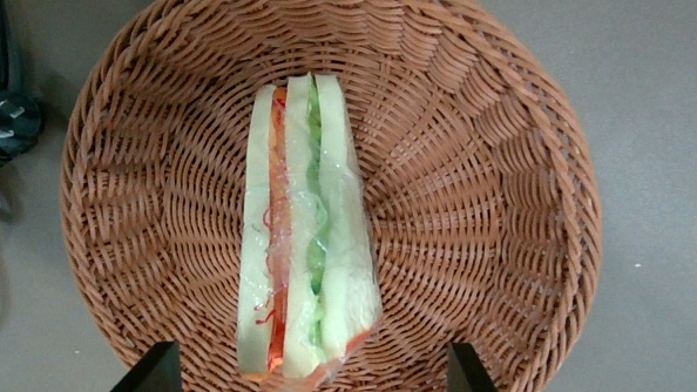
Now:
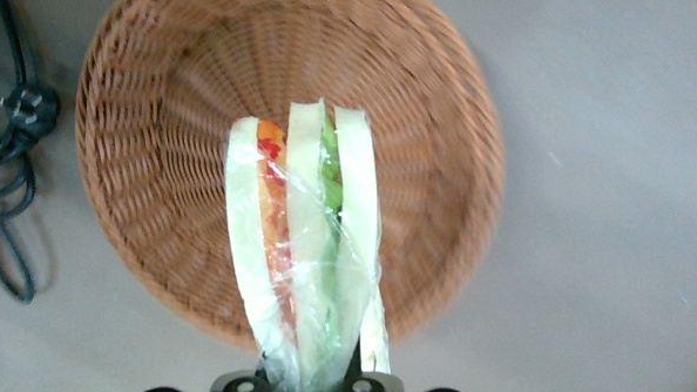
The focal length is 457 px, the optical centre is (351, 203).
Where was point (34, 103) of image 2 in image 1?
[13, 115]
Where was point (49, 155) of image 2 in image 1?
[22, 177]
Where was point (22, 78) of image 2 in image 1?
[4, 82]
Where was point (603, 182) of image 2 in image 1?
[686, 293]
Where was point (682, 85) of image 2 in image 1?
out of view
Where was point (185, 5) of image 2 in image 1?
[227, 27]
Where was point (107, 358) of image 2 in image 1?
out of view
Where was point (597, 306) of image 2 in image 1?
out of view
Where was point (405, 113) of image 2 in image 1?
[471, 188]
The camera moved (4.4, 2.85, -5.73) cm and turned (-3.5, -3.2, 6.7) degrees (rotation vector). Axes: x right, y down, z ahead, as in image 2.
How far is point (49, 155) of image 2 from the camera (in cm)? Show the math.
Match in image 1: (22, 177)
Lens distortion: small
Corrected for the turn = (22, 177) rotated by (3.5, 3.2, -6.7) degrees = (56, 186)
Disparity in y = 186 − 155 = 31 px
Pixels from centre = 186 − 203 = -17 px
Depth = (focal length × move down − pixels from centre × move ahead) / disparity = (457 × 2.85 − (-17) × (-5.73)) / 31 = (1302.45 − 97.41) / 31 = 1205.04 / 31 = 38.9 cm
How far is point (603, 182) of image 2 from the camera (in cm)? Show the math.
Match in image 1: (686, 293)
Lens distortion: small
Corrected for the turn = (686, 293) rotated by (3.5, 3.2, -6.7) degrees = (731, 225)
Disparity in x = 731 − 603 = 128 px
Pixels from centre = 731 − 351 = 380 px
Depth = (focal length × move right − pixels from centre × move ahead) / disparity = (457 × 4.4 − 380 × (-5.73)) / 128 = (2010.8 − (-2177.4)) / 128 = 4188.2 / 128 = 32.7 cm
